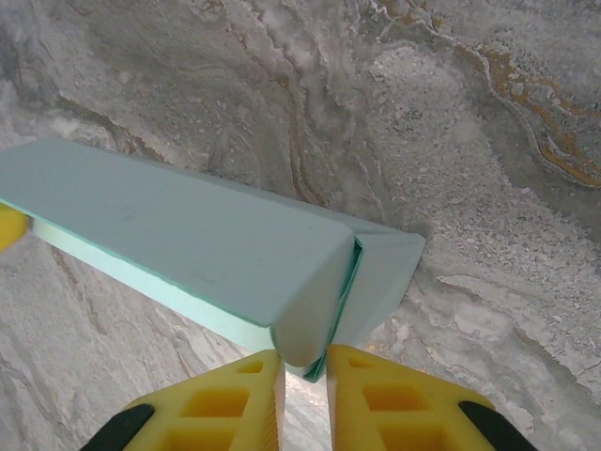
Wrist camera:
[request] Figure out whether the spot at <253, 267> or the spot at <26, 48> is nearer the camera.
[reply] The spot at <253, 267>.
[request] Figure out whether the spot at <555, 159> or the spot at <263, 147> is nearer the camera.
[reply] The spot at <555, 159>.
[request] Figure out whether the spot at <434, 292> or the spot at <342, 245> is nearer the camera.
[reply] The spot at <342, 245>.
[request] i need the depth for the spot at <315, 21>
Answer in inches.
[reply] 8.7 inches.
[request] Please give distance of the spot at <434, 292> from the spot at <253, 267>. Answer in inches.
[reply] 4.8 inches.
